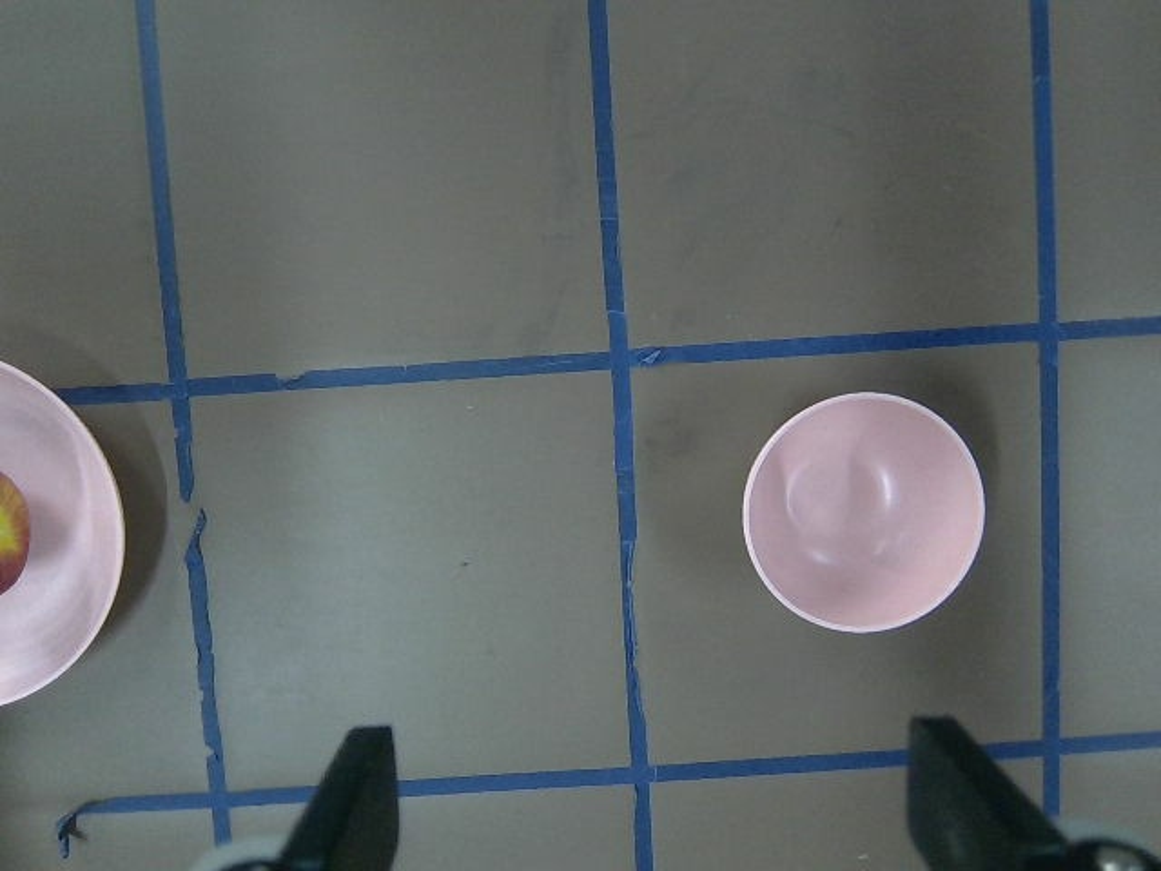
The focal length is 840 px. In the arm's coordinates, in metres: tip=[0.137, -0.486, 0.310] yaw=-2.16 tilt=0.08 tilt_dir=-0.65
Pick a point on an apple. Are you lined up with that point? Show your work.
Apple: at (13, 508)
Going straight down, the gripper lands at: (609, 530)
Gap right in the picture ≈ -0.312 m
Gap up in the picture ≈ 0.024 m
Picture right, in the arm's axes = (cos(yaw), sin(yaw)) = (cos(-2.16), sin(-2.16)) = (-0.556, -0.831)
Picture up, in the arm's axes = (-sin(yaw), cos(yaw)) = (0.831, -0.556)
Move = gap right × picture right + gap up × picture up = -0.312 × (-0.556, -0.831) + 0.024 × (0.831, -0.556) = (0.193, 0.246) m
Target = tip + move = (0.137, -0.486) + (0.193, 0.246) = (0.330, -0.240) m
Distance to move = √(0.193² + 0.246²) = 0.313 m
Lined up (within 0.02 m)? 0.313 ≥ 0.02, so no
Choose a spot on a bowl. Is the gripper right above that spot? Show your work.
Bowl: at (864, 489)
Going straight down, the gripper lands at: (609, 530)
Gap right in the picture ≈ 0.140 m
Gap up in the picture ≈ 0.020 m
Picture right, in the arm's axes = (cos(yaw), sin(yaw)) = (cos(-2.16), sin(-2.16)) = (-0.556, -0.831)
Picture up, in the arm's axes = (-sin(yaw), cos(yaw)) = (0.831, -0.556)
Move = gap right × picture right + gap up × picture up = 0.140 × (-0.556, -0.831) + 0.020 × (0.831, -0.556) = (-0.061, -0.127) m
Target = tip + move = (0.137, -0.486) + (-0.061, -0.127) = (0.076, -0.613) m
Distance to move = √((-0.061)² + (-0.127)²) = 0.141 m
Lined up (within 0.02 m)? 0.141 ≥ 0.02, so no
